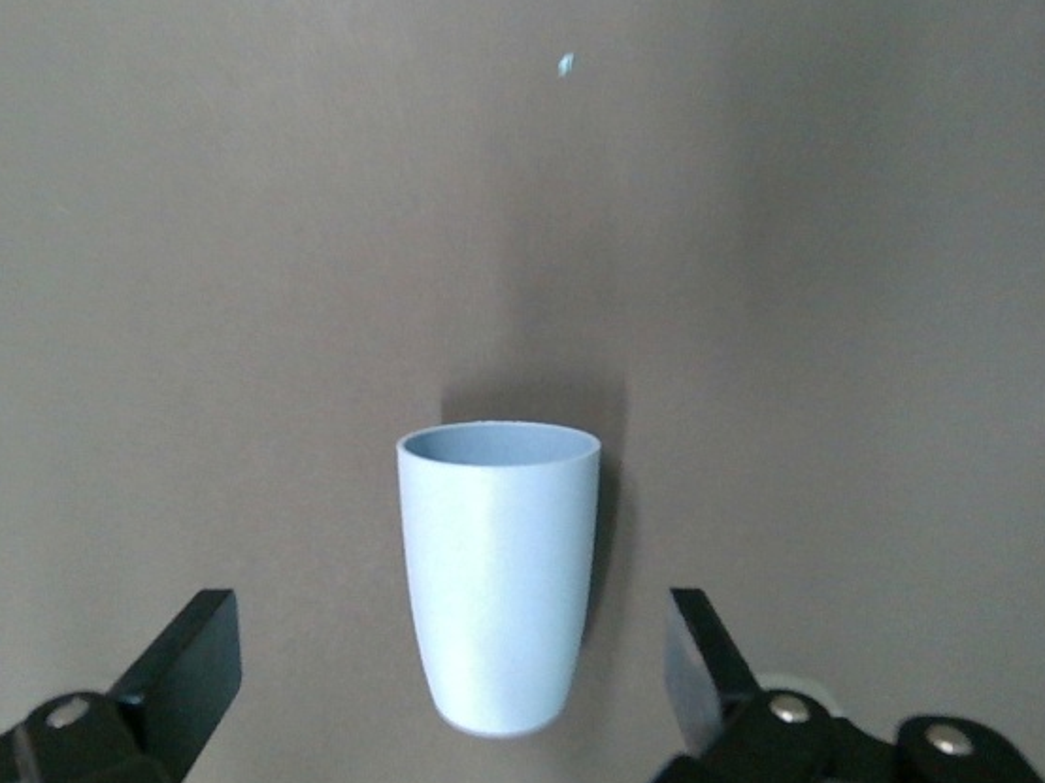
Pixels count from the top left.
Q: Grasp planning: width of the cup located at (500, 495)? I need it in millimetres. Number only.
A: 66
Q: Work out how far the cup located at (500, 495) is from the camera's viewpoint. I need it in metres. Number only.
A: 0.237
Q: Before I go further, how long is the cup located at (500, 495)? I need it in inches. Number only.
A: 4.6
